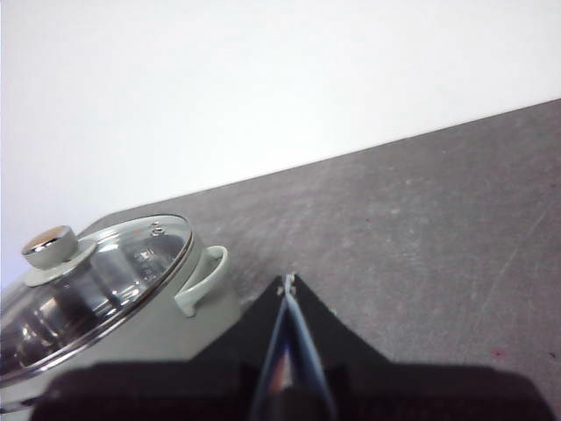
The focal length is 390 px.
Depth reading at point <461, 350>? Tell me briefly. It's about 32.8 centimetres away.
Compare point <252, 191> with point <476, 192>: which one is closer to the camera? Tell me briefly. It's point <476, 192>.
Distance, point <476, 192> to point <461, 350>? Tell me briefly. They're about 25.7 centimetres apart.
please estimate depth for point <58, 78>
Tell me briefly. 90.4 centimetres, roughly.
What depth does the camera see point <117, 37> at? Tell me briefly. 81.9 centimetres or so.
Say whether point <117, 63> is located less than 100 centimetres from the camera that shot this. yes
